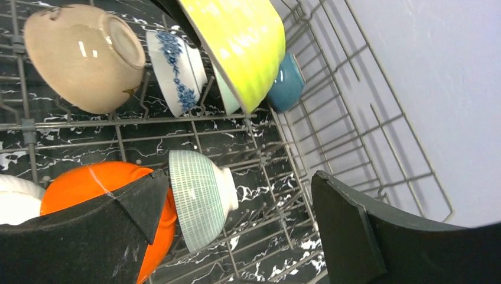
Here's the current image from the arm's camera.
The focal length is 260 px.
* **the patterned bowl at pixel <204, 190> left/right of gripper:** left
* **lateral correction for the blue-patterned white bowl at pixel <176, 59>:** left: 8.0 cm
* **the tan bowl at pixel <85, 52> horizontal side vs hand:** left
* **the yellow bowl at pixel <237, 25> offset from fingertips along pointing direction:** 5.9 cm
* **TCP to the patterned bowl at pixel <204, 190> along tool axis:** 4.2 cm
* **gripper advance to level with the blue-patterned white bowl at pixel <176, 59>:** 19.5 cm
